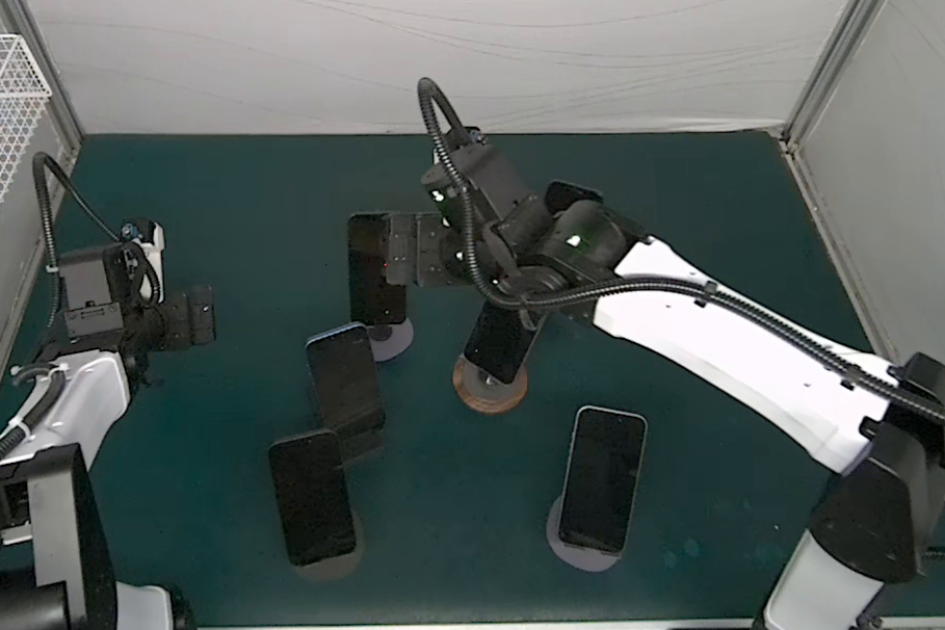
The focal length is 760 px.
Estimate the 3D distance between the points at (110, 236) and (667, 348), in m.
0.574
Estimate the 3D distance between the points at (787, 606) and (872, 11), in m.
0.828
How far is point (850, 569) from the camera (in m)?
0.500
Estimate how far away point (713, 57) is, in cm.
117.6
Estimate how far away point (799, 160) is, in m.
1.288
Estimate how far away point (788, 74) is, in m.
1.195
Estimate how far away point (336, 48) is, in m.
1.137
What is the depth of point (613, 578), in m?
0.816
